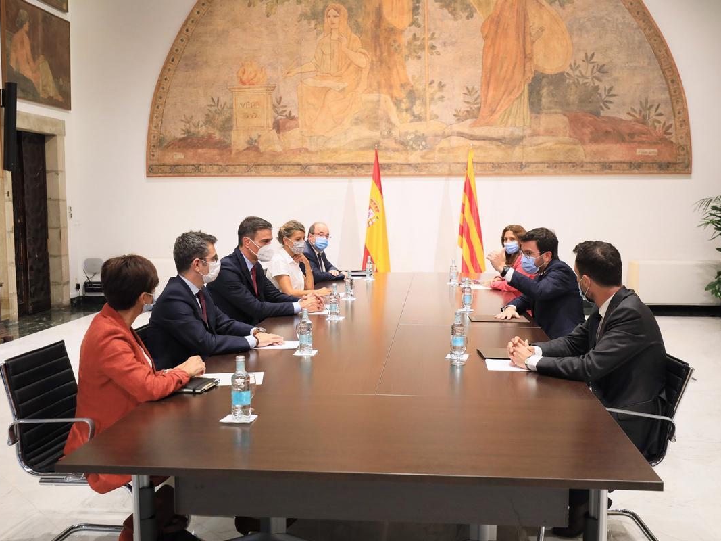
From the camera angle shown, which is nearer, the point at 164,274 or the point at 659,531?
the point at 659,531

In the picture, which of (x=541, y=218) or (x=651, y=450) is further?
(x=541, y=218)

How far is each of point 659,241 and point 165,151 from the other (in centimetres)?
728

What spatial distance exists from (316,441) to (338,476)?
0.88 ft

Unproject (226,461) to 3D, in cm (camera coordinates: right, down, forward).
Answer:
(-40, 56, 212)

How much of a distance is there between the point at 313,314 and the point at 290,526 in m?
1.87

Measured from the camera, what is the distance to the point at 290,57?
10.4 m

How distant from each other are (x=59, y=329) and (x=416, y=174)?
17.2 feet

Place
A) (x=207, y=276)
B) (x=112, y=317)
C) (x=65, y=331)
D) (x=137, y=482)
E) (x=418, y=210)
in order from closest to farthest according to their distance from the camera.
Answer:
1. (x=137, y=482)
2. (x=112, y=317)
3. (x=207, y=276)
4. (x=65, y=331)
5. (x=418, y=210)

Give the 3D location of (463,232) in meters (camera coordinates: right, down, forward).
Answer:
(1.44, -0.54, 10.06)

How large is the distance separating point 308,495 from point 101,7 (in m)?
10.3

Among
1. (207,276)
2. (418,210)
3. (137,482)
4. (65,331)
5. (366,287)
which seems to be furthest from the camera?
(418,210)

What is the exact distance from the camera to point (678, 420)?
17.2 feet

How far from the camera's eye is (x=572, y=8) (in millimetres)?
9980

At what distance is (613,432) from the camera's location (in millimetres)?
2373

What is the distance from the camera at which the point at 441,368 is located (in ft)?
10.9

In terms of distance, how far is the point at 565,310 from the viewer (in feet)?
16.0

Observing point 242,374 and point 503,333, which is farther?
point 503,333

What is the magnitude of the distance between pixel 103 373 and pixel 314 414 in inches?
37.0

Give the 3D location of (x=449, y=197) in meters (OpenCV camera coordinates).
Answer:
(1.29, -1.07, 10.42)

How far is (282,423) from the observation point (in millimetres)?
2480

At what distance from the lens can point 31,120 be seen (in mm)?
9621

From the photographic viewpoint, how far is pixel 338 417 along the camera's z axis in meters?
2.55
